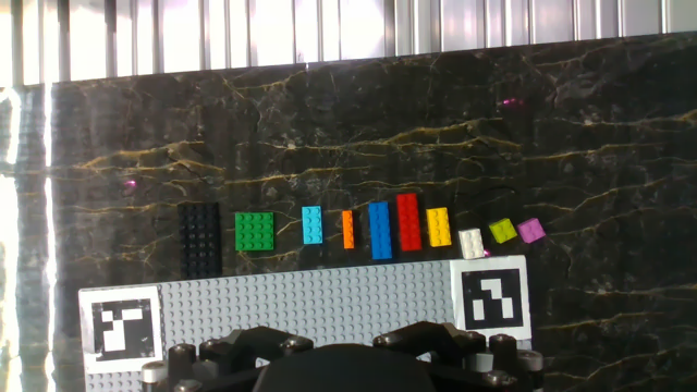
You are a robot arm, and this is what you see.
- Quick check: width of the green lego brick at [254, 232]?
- 32 mm
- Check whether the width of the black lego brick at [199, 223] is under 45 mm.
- Yep
